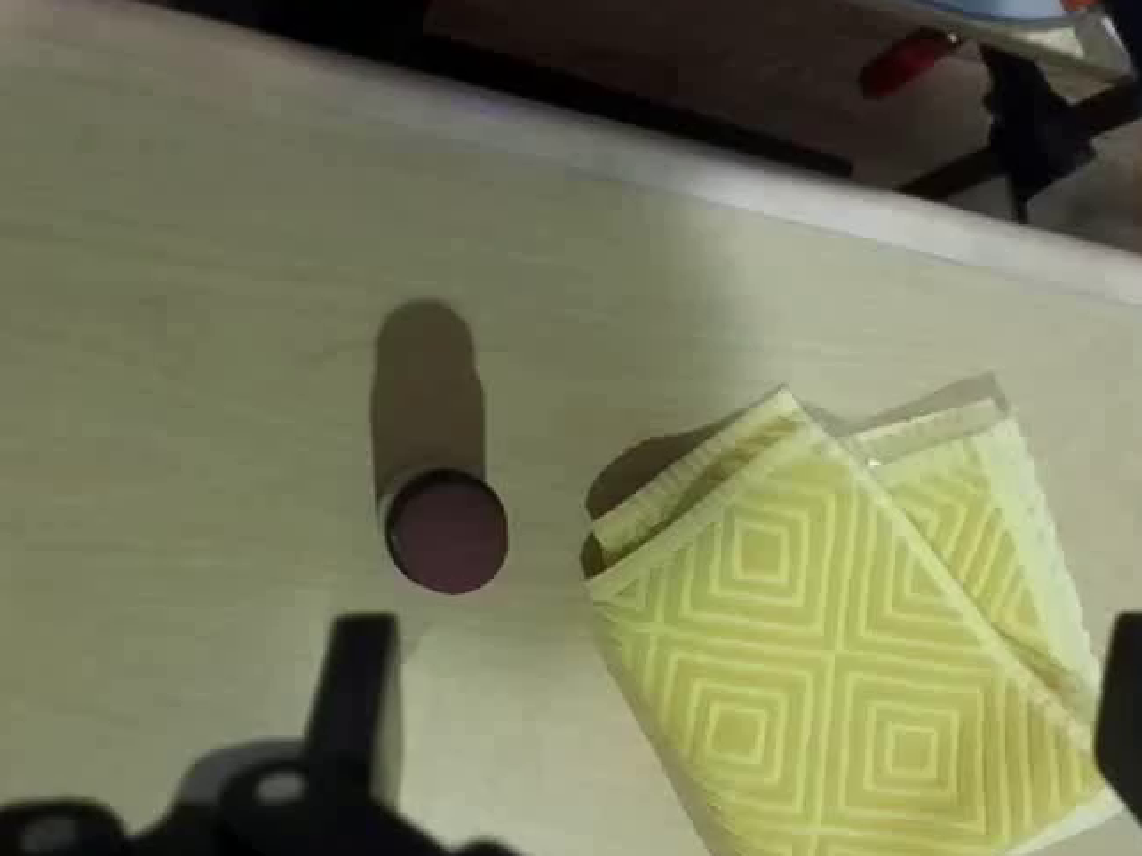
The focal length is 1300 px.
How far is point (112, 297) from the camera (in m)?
0.532
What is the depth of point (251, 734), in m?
0.557
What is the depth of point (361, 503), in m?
0.555
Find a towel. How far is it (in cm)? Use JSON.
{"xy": [835, 592], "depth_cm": 56.1}
